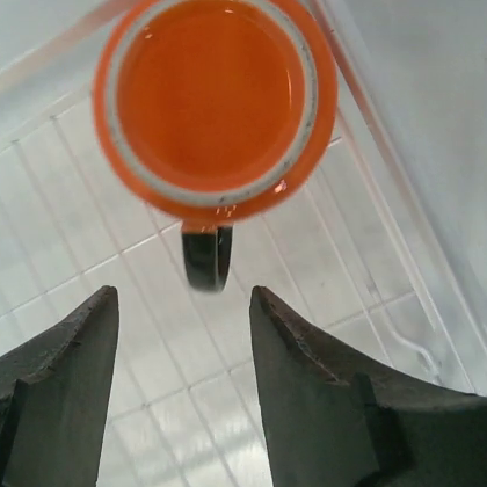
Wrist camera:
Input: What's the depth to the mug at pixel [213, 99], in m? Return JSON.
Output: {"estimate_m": 0.149}
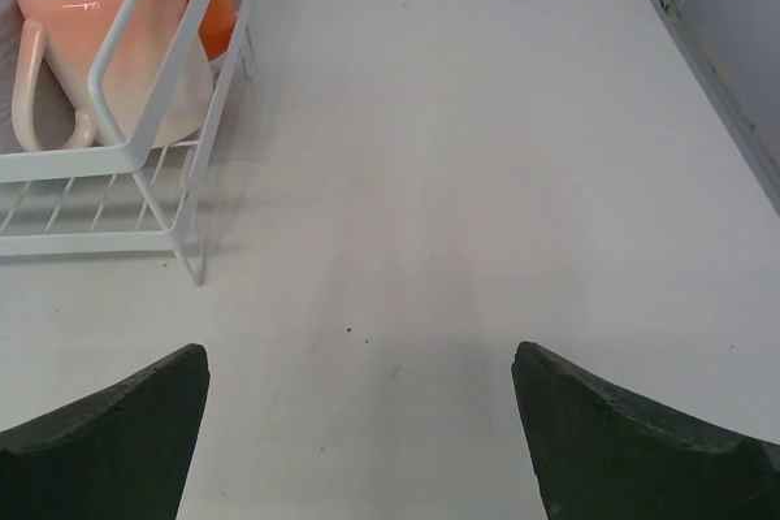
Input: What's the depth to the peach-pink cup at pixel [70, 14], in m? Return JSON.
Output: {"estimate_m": 0.250}
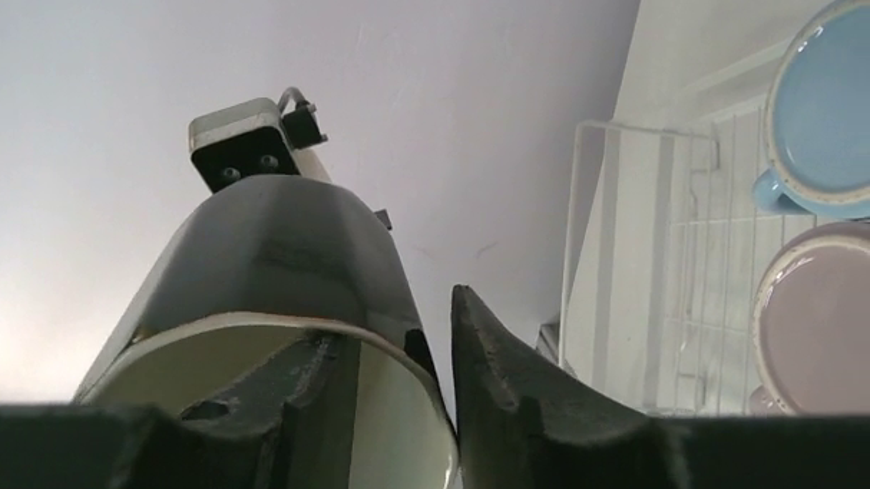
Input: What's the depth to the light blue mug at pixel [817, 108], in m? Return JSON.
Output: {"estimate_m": 0.260}
